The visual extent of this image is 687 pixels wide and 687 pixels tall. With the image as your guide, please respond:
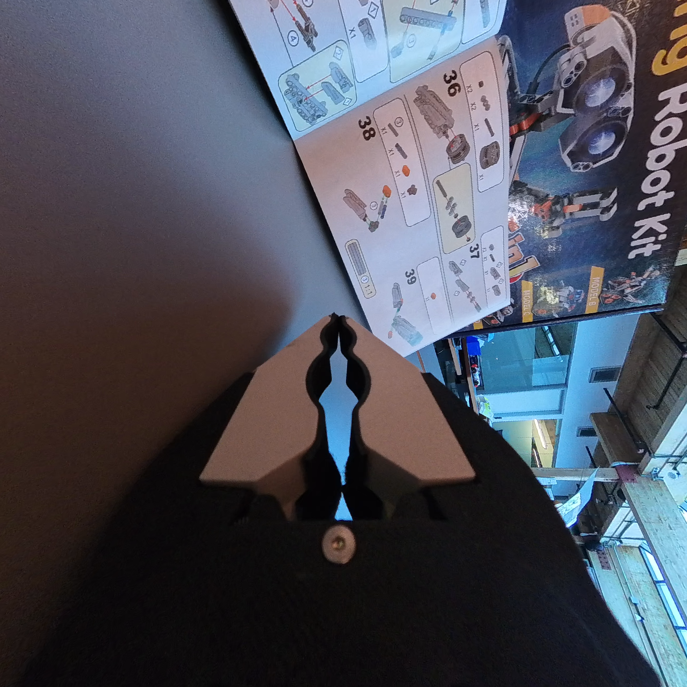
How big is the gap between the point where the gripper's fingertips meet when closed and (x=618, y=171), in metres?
0.204

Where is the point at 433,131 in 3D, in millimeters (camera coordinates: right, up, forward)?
(54, 127, 172)

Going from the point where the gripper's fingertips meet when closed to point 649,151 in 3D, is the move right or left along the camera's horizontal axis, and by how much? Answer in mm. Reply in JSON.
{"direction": "right", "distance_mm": 187}

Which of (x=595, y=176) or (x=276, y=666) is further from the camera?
(x=595, y=176)

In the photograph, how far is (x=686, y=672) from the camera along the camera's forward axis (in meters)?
4.057

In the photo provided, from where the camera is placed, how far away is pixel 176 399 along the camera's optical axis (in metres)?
0.082

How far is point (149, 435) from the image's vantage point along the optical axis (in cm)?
7.3

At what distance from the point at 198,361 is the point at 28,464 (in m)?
0.043

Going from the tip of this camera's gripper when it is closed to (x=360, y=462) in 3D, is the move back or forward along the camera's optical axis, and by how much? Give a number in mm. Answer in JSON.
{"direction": "back", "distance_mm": 78}

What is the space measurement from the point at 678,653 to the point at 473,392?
229.26 inches

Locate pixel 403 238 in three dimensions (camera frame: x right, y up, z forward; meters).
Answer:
(0.042, 0.074, 0.202)

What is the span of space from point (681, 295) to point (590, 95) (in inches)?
202.90

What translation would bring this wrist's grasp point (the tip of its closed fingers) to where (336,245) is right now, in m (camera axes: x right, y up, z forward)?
(-0.003, 0.053, 0.042)

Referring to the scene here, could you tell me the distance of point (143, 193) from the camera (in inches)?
3.26

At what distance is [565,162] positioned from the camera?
0.187 meters

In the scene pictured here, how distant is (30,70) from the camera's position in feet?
0.207

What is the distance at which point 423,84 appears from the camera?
162 mm

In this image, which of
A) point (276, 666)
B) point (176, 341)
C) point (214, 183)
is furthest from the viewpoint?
point (214, 183)

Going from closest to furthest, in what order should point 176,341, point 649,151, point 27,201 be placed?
point 27,201
point 176,341
point 649,151

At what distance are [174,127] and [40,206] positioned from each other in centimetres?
5.5

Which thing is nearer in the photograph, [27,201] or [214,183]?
[27,201]

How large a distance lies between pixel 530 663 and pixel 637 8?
0.862 feet

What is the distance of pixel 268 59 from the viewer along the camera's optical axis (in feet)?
0.434

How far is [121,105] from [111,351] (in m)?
0.070

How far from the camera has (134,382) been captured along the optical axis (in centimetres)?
7.2

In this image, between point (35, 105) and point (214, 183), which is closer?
point (35, 105)

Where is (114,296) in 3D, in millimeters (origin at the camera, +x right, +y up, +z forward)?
(-57, 12, 71)
